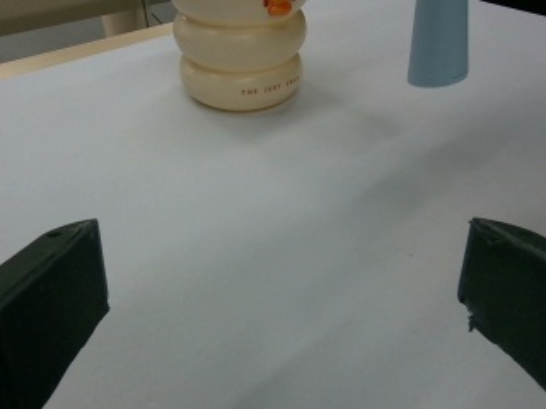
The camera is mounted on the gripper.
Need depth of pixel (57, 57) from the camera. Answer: 16.4 in.
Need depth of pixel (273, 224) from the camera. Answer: 8.5 in.
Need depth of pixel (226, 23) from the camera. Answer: 9.7 in.
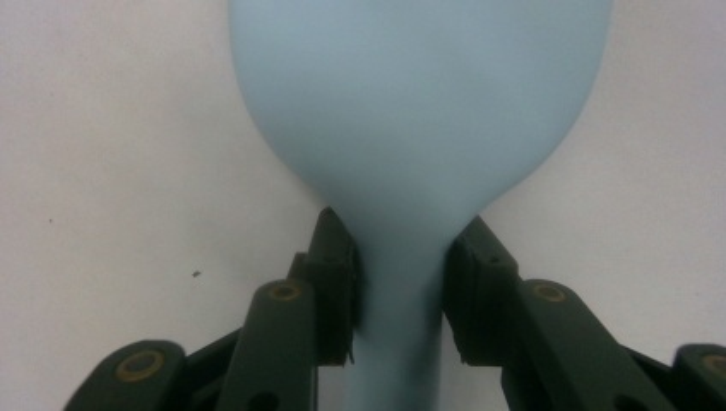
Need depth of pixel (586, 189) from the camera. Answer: 4.5 in.
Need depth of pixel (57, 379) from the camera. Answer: 4.7 in.
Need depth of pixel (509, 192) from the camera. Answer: 4.5 in.
